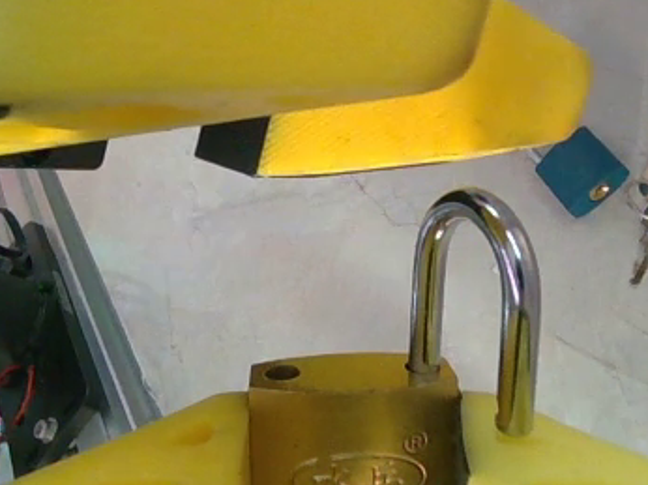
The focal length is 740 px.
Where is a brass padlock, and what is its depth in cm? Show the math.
Location: (356, 435)
Edges: (250, 386), (532, 386)
Size in the image = 532 − 250 = 282 px
Physical size ≈ 3.2 cm
Distance = focal length × physical size ÷ size in the image = 740 × 3.2 ÷ 282 = 8.4 cm
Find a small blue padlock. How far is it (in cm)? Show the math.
Location: (581, 169)
Edges: (554, 195), (608, 148)
Size in the image = √((608 − 554)² + (195 − 148)²) = 72 px
Physical size ≈ 2.4 cm
Distance = focal length × physical size ÷ size in the image = 740 × 2.4 ÷ 72 = 24.7 cm
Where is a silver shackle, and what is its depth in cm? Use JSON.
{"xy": [476, 206], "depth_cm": 8.4}
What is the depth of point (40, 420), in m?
0.410
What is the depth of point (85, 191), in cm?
52.5
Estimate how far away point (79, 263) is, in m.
0.480
